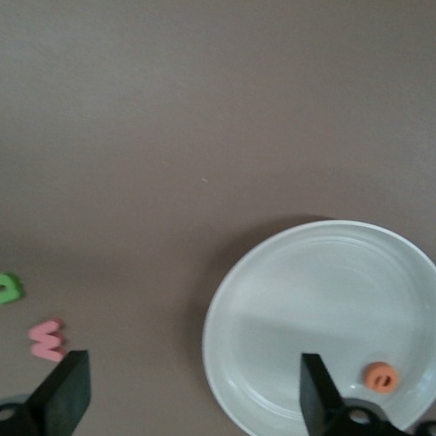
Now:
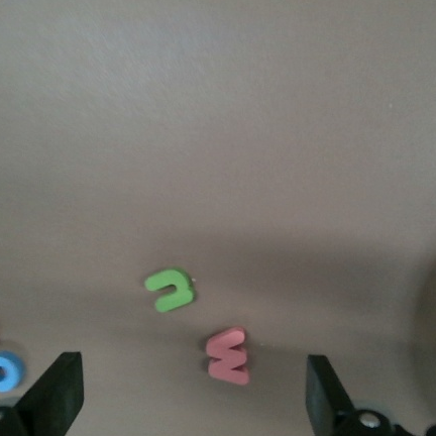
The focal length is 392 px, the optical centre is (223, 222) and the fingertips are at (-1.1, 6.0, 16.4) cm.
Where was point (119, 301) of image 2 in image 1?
out of view
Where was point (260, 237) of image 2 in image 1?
[72, 253]
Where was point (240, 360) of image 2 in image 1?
[55, 343]
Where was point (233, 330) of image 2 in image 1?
[51, 321]
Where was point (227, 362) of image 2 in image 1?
[45, 344]
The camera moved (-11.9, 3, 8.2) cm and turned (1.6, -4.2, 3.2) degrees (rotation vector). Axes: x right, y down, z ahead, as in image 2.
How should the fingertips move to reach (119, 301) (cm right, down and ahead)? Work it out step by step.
In image 1: out of view, so can't triangulate
Depth by eye ≈ 24.5 cm
Right of the camera = (x − centre x) × depth / focal length = (119 − 223) × 24.5 / 392 = -6.5 cm
Down from the camera = (y − centre y) × depth / focal length = (301 − 222) × 24.5 / 392 = 4.9 cm
From the fingertips = (right, down, depth) − fingertips = (-6.5, 4.9, 24.5) − (-1.1, 6.0, 16.4) = (-5.4, -1.1, 8.1) cm
If I closed now, would that point be between the fingertips? no
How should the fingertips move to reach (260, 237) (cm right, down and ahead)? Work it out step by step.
In image 1: (72, 253)
Lens distortion: small
Without the rotation = (72, 253) rotated by (-1.6, 4.2, -3.2) degrees = (106, 271)
Disparity in x = 106 − 260 = -154 px
Pixels from centre = 106 − 223 = -117 px
Depth = (focal length × move right − pixels from centre × move ahead) / disparity = (392 × (-11.9) − (-117) × 8.2) / (-154) = (-4664.8 − (-959.4)) / (-154) = -3705.4 / (-154) = 24.1 cm
Right of the camera = (x − centre x) × depth / focal length = (260 − 223) × 24.1 / 392 = 2.3 cm
Down from the camera = (y − centre y) × depth / focal length = (237 − 222) × 24.1 / 392 = 0.9 cm
From the fingertips = (right, down, depth) − fingertips = (2.3, 0.9, 24.1) − (-1.1, 6.0, 16.4) = (3.4, -5.1, 7.7) cm
If I closed now, would that point be between the fingertips? no
